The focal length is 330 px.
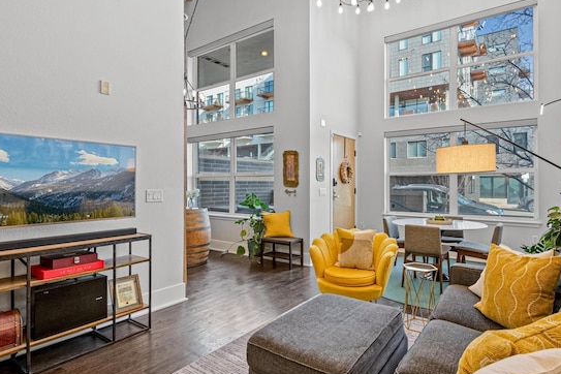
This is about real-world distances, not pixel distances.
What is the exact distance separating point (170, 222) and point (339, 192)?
335 centimetres

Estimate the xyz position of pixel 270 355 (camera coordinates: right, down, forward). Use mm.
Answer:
(-49, 833, 1617)

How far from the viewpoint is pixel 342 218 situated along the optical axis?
19.9 ft

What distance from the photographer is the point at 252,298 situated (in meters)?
3.64

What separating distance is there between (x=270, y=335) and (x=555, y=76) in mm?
5535

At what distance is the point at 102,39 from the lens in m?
2.92

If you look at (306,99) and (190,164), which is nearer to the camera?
(306,99)

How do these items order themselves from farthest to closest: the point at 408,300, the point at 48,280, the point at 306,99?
1. the point at 306,99
2. the point at 408,300
3. the point at 48,280

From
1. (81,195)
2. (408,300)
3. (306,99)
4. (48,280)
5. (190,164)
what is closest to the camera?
(48,280)

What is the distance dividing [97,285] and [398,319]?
222 centimetres

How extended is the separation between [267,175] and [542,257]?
459cm

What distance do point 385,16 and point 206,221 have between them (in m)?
5.00

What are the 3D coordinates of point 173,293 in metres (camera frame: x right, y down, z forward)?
(-1.12, 1.12, 3.46)

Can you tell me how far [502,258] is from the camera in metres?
1.96

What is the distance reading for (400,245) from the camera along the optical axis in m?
4.49

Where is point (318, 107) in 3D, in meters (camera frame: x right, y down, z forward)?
(0.63, -1.28, 5.37)

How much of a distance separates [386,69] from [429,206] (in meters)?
2.69

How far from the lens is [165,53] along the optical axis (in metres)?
3.43

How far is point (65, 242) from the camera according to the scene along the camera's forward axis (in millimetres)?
2475

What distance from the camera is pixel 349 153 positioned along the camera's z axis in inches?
246

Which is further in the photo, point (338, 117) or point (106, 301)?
point (338, 117)

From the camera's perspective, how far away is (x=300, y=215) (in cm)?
525

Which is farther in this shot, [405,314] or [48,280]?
[405,314]
